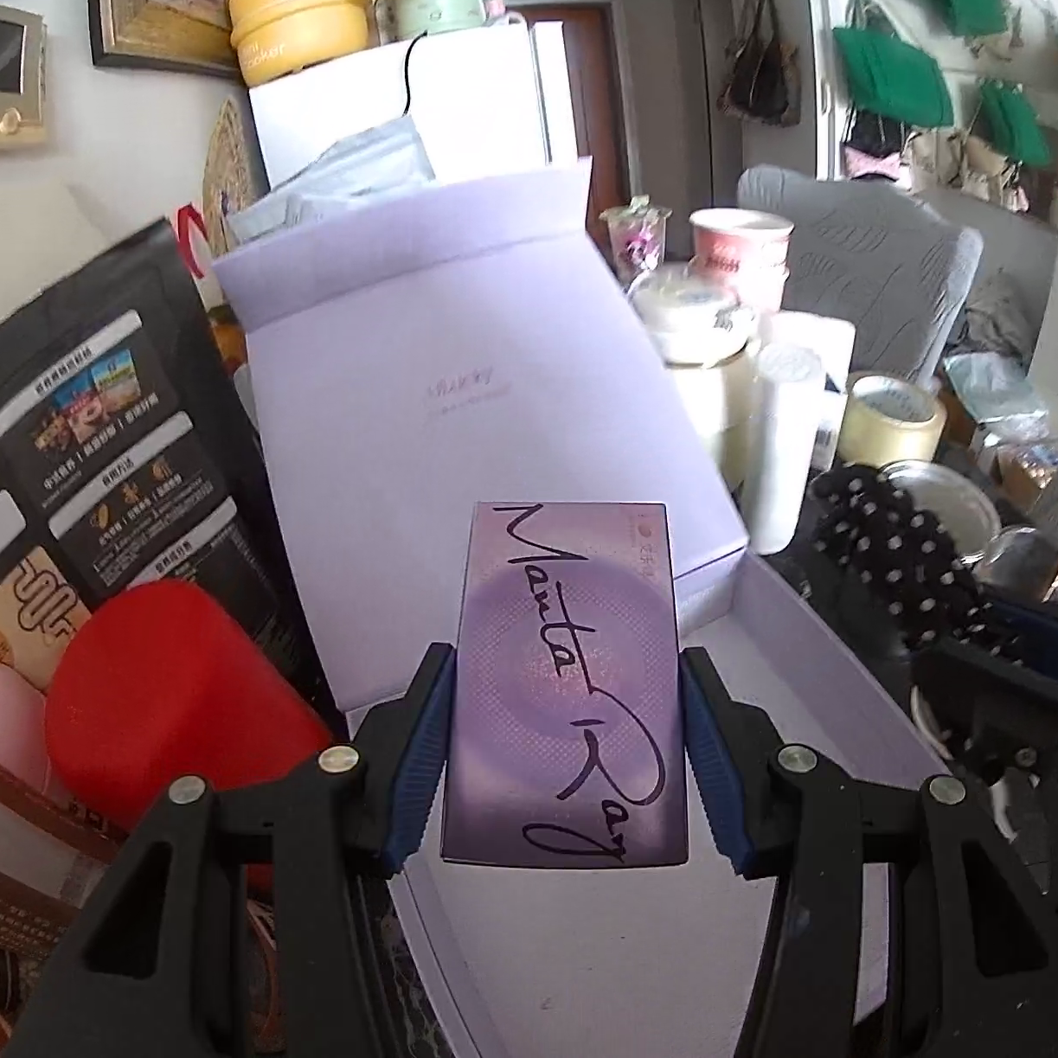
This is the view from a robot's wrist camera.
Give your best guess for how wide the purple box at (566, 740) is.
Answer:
5 centimetres.
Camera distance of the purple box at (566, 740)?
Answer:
10 centimetres.
